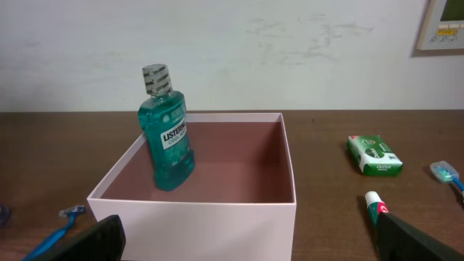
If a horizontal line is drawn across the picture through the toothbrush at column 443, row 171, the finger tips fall below it.
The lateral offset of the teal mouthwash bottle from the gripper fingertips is 0.10 meters to the left.
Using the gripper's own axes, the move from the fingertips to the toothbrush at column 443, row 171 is 0.30 meters to the right, 0.13 meters down and 0.25 meters forward.
